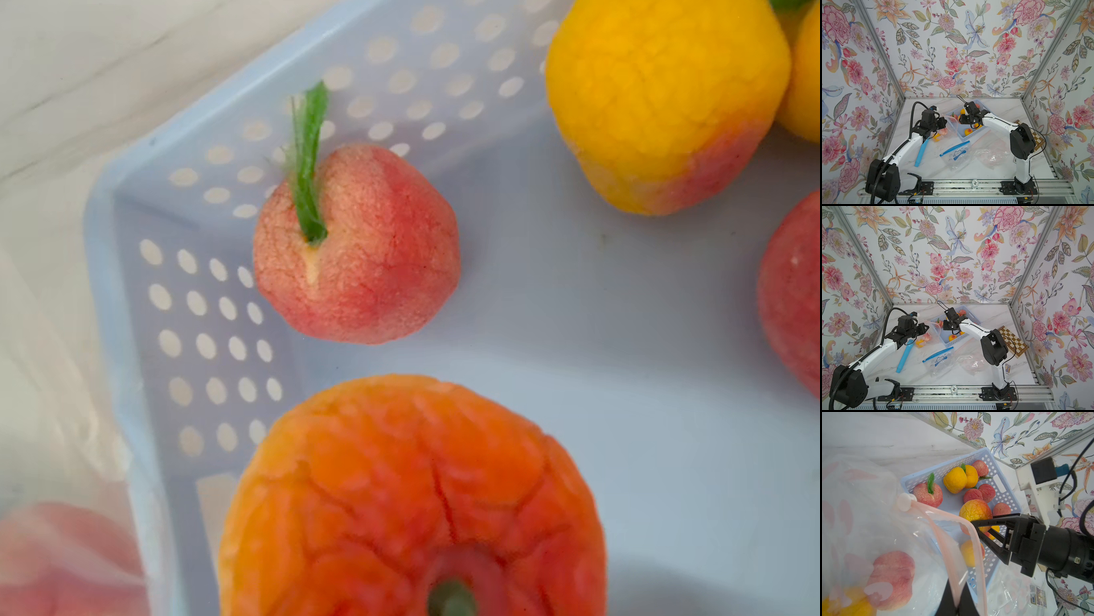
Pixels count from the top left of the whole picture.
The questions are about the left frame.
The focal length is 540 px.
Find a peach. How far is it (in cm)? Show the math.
Pixel: (413, 586)
Endpoints: (222, 608), (605, 608)
Size in pixels = 605 - 222 = 383 px
Actual size ≈ 4.6 cm
Depth = focal length · actual size / size in pixels = 540 · 4.6 / 383 = 6.5 cm
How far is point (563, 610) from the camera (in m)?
0.064
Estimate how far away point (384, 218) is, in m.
0.156
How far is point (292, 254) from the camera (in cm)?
16.7
